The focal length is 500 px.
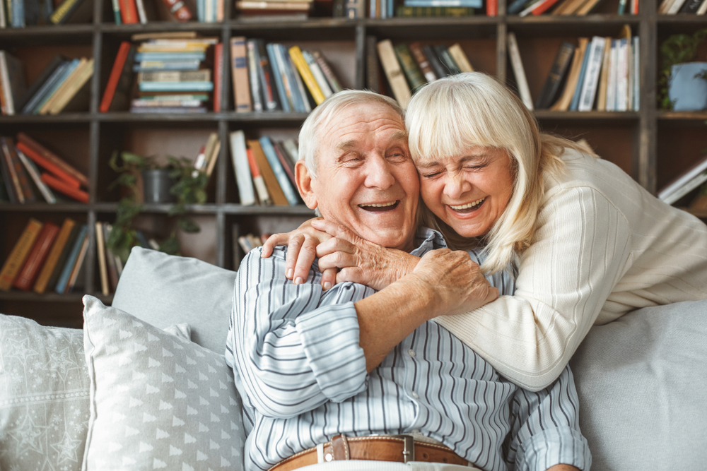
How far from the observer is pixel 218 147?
2801 mm

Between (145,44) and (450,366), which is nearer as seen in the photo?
(450,366)

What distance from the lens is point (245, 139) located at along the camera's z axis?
288 cm

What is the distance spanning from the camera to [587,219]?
1134mm

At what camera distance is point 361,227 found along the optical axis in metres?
1.33

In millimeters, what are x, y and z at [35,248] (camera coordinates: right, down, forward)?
(-1810, 72, 2850)

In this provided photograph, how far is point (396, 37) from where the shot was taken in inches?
108

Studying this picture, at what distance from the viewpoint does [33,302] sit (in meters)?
3.13

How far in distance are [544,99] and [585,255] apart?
5.71 ft

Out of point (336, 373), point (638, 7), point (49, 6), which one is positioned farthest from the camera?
point (49, 6)

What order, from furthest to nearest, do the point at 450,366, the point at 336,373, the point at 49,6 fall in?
the point at 49,6, the point at 450,366, the point at 336,373

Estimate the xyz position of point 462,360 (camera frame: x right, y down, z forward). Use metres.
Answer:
(0.25, 0.29, 1.15)

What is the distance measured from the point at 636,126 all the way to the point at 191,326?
7.93 ft

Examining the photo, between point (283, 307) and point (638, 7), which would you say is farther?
point (638, 7)

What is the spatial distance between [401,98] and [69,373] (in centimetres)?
209

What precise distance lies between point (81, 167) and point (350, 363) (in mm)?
2839

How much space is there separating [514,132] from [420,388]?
2.14 feet

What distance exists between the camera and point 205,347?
1.32m

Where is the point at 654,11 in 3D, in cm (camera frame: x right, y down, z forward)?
(147, -109, 244)

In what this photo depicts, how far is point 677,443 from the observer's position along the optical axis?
3.43ft

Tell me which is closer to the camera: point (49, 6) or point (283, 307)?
point (283, 307)

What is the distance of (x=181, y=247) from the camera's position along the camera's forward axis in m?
3.04

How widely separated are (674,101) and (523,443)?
6.82 ft
